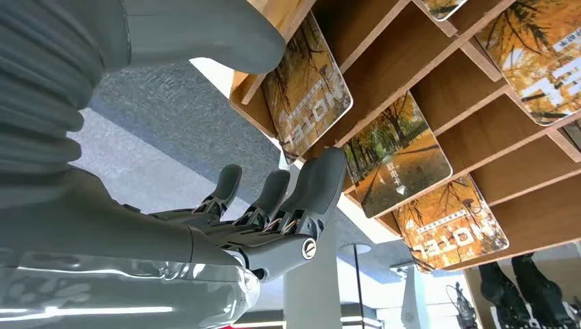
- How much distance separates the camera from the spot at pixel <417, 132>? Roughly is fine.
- 16 centimetres
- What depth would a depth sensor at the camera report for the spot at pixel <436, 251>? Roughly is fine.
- 17 centimetres
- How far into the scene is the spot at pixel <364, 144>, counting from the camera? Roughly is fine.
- 18 centimetres
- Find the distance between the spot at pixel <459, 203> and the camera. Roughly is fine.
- 17 centimetres
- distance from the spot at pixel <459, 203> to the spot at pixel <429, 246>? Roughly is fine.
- 3 centimetres
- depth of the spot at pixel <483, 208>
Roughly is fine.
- 16 centimetres
